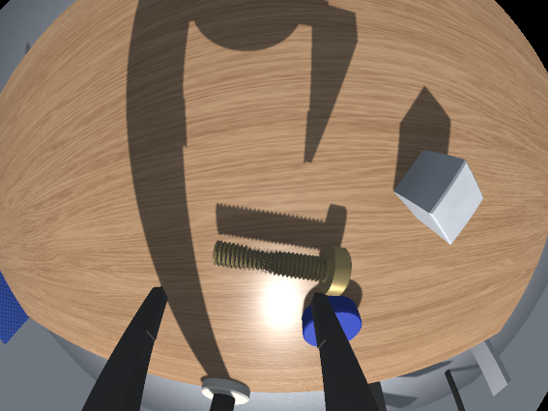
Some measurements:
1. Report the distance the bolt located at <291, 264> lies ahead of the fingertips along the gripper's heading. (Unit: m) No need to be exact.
0.04 m more.
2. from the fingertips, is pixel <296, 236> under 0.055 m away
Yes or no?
no
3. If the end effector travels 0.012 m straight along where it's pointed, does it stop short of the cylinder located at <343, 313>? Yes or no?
yes
